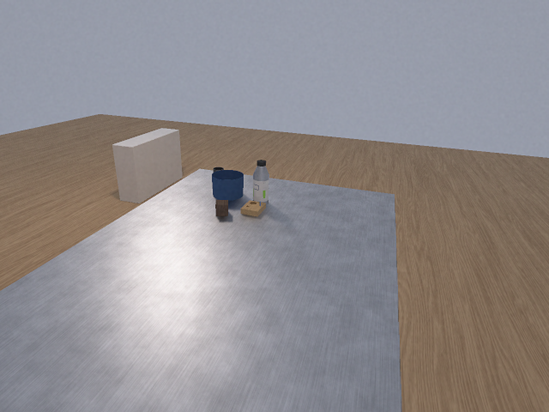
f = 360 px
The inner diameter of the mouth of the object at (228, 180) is 108 millimeters.
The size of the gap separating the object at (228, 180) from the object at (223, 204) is 85 millimeters.
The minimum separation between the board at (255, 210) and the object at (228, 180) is 64 millimeters.
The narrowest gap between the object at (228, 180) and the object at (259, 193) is 53 millimeters.
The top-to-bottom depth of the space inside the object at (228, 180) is 69 millimeters.
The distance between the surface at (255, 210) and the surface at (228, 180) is 158 millimeters.
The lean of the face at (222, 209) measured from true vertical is 1°.
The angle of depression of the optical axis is 24°.
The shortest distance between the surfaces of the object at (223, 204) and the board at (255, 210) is 38 millimeters.
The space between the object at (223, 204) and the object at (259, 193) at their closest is 98 millimeters.
